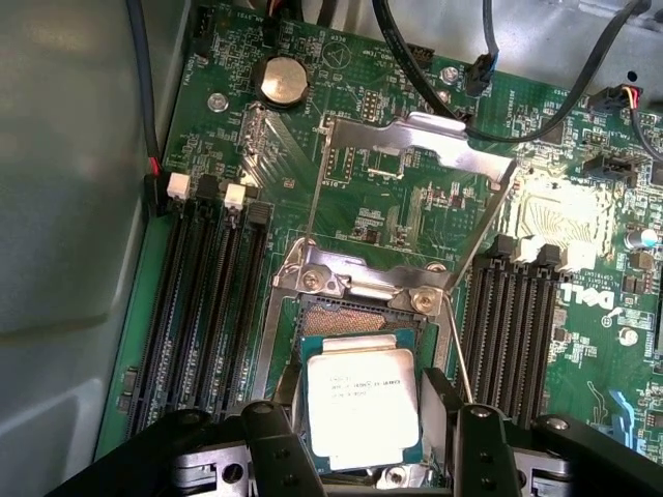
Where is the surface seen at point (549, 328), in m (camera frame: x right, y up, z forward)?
(0.093, -0.032, 0.172)

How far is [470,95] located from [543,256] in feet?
0.253

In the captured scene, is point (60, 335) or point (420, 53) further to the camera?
point (420, 53)

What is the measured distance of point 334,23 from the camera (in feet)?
0.638

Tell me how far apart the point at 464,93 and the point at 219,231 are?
12.2cm

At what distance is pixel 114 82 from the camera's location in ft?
0.387

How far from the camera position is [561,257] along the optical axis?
0.163 meters

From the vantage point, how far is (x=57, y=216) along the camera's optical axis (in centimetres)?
10.3

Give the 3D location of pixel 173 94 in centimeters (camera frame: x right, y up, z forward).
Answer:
(-6.4, 6.4, 16.3)

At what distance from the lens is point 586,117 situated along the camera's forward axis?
0.187m

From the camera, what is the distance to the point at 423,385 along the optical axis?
137 millimetres

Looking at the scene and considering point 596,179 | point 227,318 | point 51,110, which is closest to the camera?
point 51,110

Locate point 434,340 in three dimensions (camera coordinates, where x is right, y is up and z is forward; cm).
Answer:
(4.3, -3.6, 16.9)

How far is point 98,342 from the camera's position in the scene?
0.466 ft

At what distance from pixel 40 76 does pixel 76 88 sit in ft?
0.045

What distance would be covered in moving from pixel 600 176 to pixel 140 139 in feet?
0.636

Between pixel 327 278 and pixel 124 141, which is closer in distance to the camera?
pixel 124 141

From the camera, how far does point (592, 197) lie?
7.23 inches

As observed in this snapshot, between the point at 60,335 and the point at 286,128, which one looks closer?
the point at 60,335

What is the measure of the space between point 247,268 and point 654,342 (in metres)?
0.183

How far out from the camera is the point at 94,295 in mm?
133

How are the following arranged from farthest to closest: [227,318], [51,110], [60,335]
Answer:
[227,318], [60,335], [51,110]

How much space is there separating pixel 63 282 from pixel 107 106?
0.052 metres
